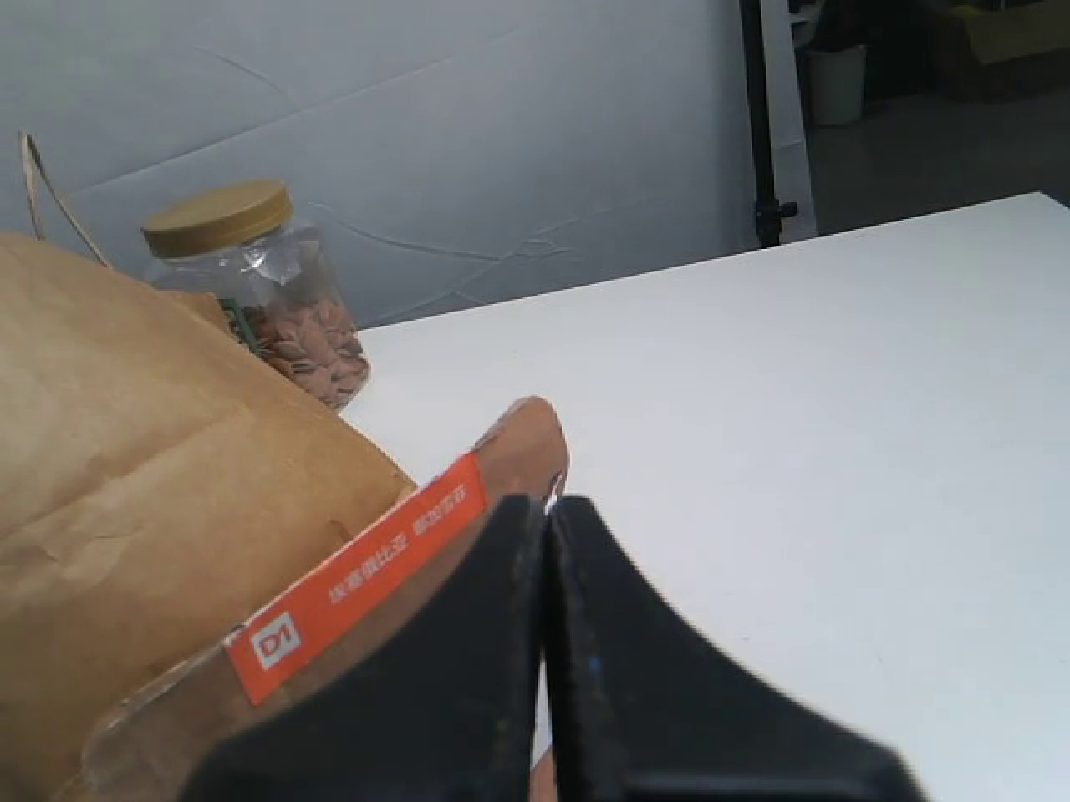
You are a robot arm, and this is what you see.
Operator: What's the straight distance from the black pole near column 771, row 213 over to the orange-red label near column 331, row 597? A rough figure will do.
Robot: 82 centimetres
Operator: Measure the orange-red label for me, longest side. A rough figure will do.
Robot: 7 centimetres
Operator: What's the range from the camera to the black pole? A rough figure will do.
Robot: 90 centimetres
Operator: From the camera's point of view, is the orange-red label or the brown paper bag near column 176, row 483 farther away?
Robot: the brown paper bag
